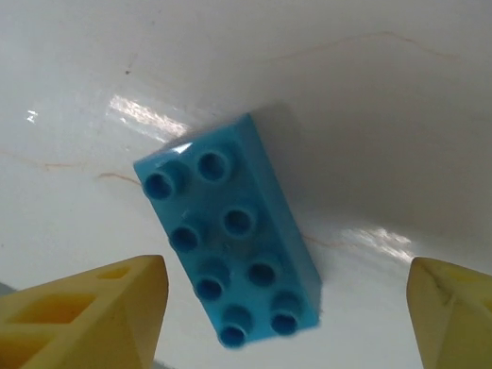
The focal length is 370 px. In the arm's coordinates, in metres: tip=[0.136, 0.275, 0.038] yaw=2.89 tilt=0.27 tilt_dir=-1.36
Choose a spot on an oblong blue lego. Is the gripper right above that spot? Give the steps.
Oblong blue lego: pixel (230, 232)
Spot straight below the gripper: (292, 258)
Offset right in the image ≈ -0.016 m
Offset up in the image ≈ 0.009 m
Image right, in the arm's axes = (cos(yaw), sin(yaw)) = (cos(2.89), sin(2.89)) = (-0.969, 0.249)
Image up, in the arm's axes = (-sin(yaw), cos(yaw)) = (-0.249, -0.969)
Move = offset right × image right + offset up × image up = -0.016 × (-0.969, 0.249) + 0.009 × (-0.249, -0.969) = (0.013, -0.013) m
New position = tip + move = (0.136, 0.275) + (0.013, -0.013) = (0.149, 0.262) m
Length of the move = √(0.013² + (-0.013)²) = 0.018 m
Lined up (within 0.02 m)? 0.018 < 0.02, so yes
